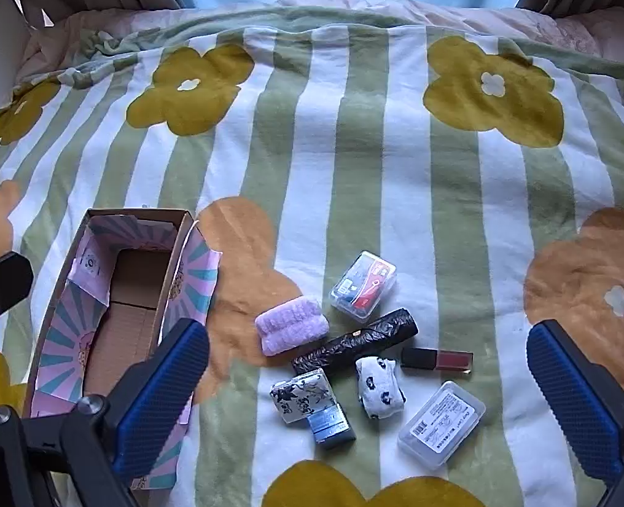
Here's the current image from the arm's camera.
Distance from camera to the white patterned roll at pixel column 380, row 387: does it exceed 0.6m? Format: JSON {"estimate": false}
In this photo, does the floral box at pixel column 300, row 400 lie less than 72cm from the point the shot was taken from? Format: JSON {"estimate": true}
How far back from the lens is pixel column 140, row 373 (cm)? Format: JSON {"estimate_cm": 9.5}
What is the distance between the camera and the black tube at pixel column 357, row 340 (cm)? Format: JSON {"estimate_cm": 41.6}
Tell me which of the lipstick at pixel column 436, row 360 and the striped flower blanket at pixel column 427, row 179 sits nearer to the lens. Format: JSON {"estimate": "lipstick"}
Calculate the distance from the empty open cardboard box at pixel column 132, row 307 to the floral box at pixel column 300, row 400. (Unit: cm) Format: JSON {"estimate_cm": 26.7}
